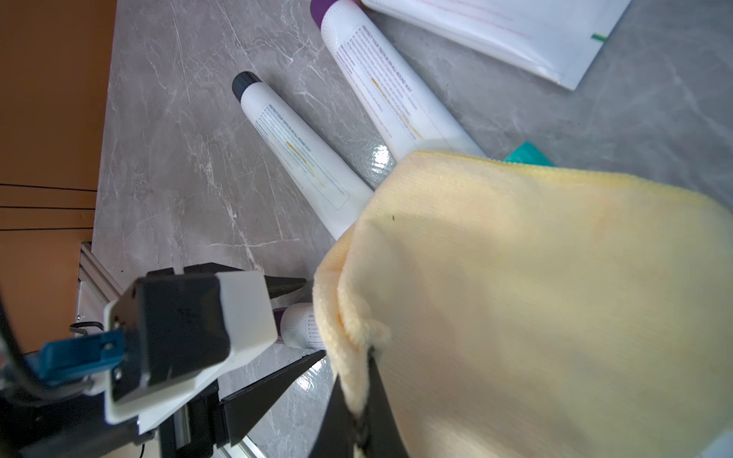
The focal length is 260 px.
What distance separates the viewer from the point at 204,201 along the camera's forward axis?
305 mm

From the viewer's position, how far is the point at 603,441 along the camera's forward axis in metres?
0.105

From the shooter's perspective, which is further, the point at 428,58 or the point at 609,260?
the point at 428,58

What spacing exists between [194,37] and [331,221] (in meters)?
0.300

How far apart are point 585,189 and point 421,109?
94mm

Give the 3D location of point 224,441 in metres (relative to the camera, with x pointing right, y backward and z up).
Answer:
(-0.087, -0.166, -0.131)

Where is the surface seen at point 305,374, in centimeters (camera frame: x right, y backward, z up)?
(-4.7, -23.0, -12.6)

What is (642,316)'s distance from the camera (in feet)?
0.341

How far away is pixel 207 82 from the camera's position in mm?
302

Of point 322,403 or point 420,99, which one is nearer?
point 420,99

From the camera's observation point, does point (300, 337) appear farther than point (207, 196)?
No

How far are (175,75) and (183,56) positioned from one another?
0.026m

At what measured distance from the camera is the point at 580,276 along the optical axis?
114 mm

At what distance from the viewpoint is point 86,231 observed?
516 mm

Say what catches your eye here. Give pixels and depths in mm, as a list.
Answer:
- pale yellow cloth (534, 297): 119 mm

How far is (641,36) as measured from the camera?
0.124 m

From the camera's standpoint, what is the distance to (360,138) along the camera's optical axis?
0.200m

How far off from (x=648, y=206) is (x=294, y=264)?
22.3 cm
